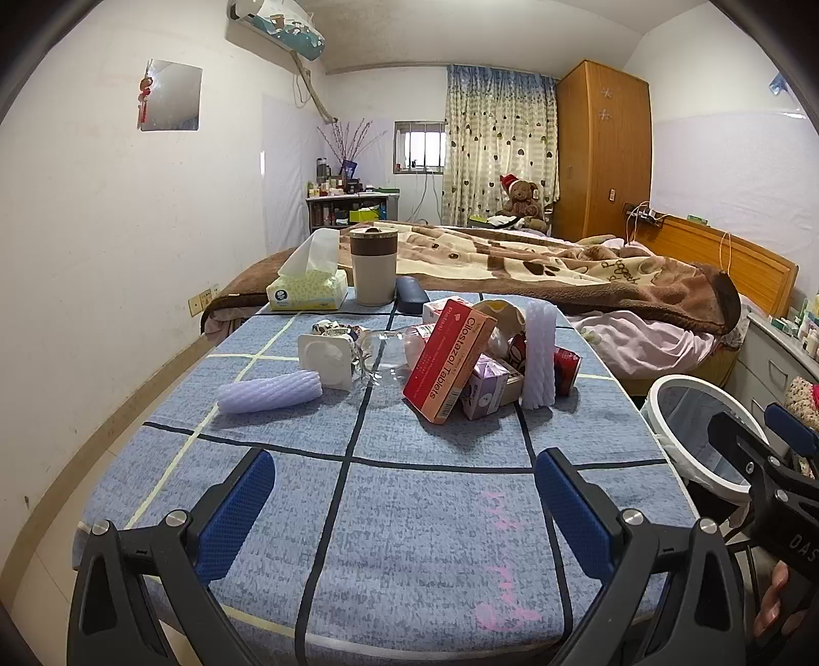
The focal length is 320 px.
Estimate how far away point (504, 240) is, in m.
1.640
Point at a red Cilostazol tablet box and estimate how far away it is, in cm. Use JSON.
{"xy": [459, 338], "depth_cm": 28.7}
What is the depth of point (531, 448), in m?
0.268
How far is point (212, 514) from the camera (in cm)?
6.6
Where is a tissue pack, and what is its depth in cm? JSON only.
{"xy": [317, 290], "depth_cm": 52.6}
